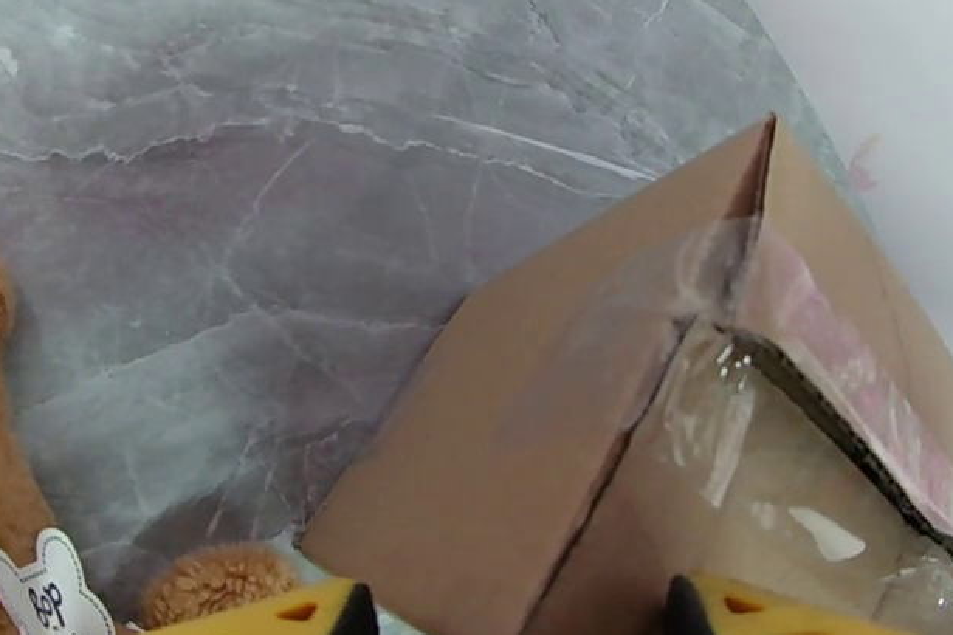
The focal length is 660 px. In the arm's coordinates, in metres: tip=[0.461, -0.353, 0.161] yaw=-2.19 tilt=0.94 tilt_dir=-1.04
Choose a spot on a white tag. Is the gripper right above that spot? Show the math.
White tag: at (51, 604)
Spot straight below the gripper: (540, 600)
Error right in the image: about -0.087 m
Error up in the image: about -0.021 m
Image right, in the arm's axes = (cos(yaw), sin(yaw)) = (cos(-2.19), sin(-2.19)) = (-0.580, -0.814)
Image up, in the arm's axes = (-sin(yaw), cos(yaw)) = (0.814, -0.580)
Move = error right * image right + error up * image up = -0.087 * (-0.580, -0.814) + (-0.021) * (0.814, -0.580) = (0.033, 0.083) m
Target = tip + move = (0.461, -0.353) + (0.033, 0.083) = (0.494, -0.270) m
Length of the move = sqrt(0.033^2 + 0.083^2) = 0.089 m
Lined up (within 0.02 m)? 0.089 >= 0.02, so no
